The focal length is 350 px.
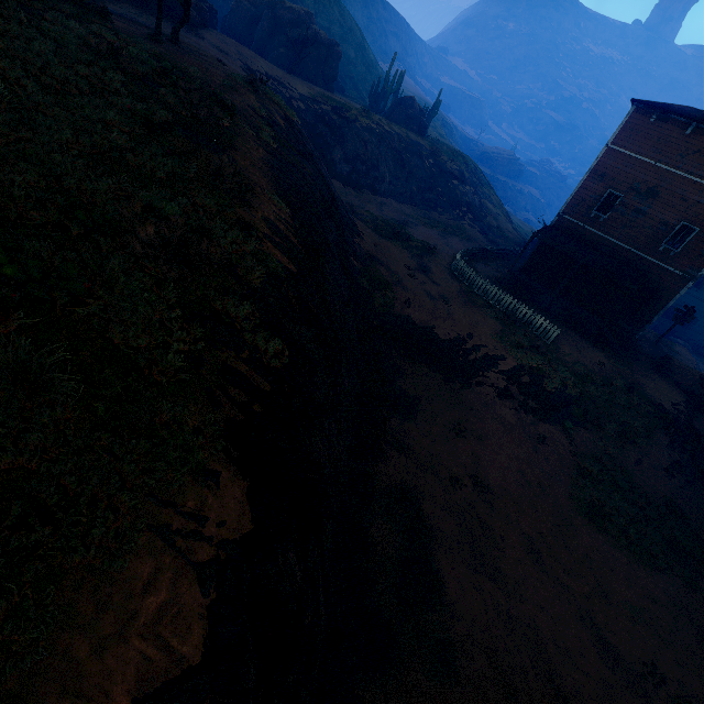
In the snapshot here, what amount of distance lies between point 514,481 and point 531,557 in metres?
2.64

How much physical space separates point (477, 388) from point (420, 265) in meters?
8.95

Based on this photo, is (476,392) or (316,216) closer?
(316,216)

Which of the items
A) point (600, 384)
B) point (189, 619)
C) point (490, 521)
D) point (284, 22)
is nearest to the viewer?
point (189, 619)

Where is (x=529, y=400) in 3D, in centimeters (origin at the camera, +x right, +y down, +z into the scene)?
(808, 223, 1602)

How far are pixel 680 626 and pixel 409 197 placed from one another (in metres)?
33.8

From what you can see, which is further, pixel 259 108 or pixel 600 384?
pixel 600 384

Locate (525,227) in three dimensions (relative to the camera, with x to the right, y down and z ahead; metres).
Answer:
(30.33, -21.86, 61.62)

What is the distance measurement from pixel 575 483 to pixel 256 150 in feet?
54.8

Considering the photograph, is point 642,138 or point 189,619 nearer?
point 189,619

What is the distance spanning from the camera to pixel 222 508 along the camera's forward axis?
3.71 m

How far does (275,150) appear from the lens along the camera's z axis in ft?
41.6

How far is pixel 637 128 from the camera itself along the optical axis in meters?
19.0

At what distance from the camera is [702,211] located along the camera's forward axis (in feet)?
59.7

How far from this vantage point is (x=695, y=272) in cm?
1888

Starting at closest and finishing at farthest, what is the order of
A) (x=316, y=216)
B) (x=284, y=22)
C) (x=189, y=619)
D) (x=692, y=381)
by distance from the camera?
(x=189, y=619)
(x=316, y=216)
(x=692, y=381)
(x=284, y=22)

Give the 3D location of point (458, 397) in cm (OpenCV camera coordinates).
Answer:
(456, 196, 1512)

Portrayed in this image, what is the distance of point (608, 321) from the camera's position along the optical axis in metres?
21.8

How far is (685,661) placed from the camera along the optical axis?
9430 mm

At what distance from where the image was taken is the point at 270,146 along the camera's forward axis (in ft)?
40.9

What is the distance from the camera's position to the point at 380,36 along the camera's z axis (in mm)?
79562

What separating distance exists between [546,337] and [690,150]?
38.5 ft

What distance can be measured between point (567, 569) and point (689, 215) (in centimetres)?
1955
